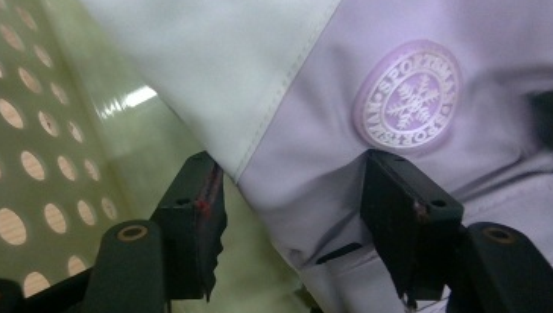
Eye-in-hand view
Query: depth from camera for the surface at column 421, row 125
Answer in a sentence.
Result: Along the camera's viewing axis, the surface at column 421, row 125 is 8.5 centimeters out.
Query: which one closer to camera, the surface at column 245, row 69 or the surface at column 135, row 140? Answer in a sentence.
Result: Between the surface at column 135, row 140 and the surface at column 245, row 69, the nearer to the camera turns out to be the surface at column 245, row 69.
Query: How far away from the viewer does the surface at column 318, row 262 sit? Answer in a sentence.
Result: The camera sees the surface at column 318, row 262 at a depth of 9.6 centimeters.
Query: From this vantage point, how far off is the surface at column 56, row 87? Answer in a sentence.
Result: Judging by eye, the surface at column 56, row 87 is 11.8 centimeters from the camera.
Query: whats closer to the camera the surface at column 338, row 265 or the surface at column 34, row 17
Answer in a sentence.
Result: Looking at the surface at column 338, row 265 and the surface at column 34, row 17, what sits nearer the lens is the surface at column 338, row 265.
